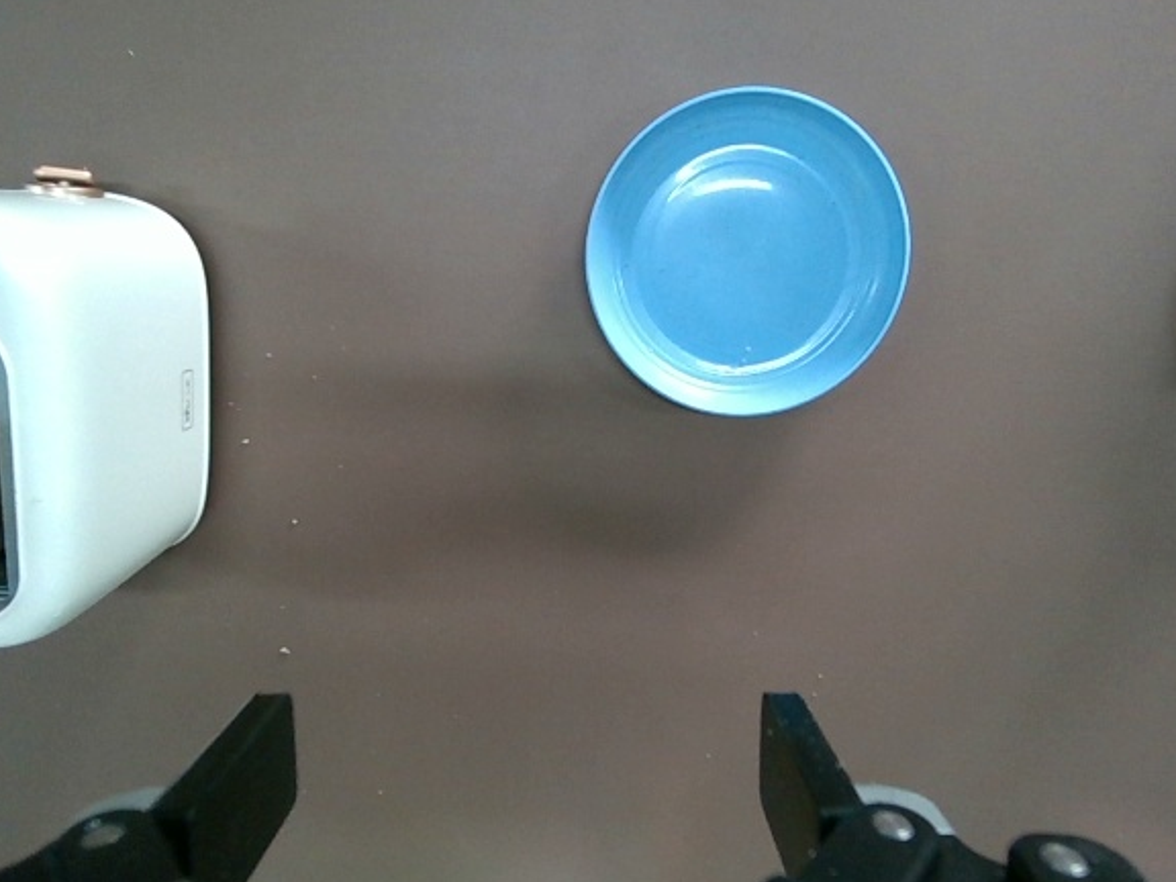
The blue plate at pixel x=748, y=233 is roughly 19.7 cm across.
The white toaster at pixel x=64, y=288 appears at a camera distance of 36.5 cm.
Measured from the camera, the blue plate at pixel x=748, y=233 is 49.7 cm away.
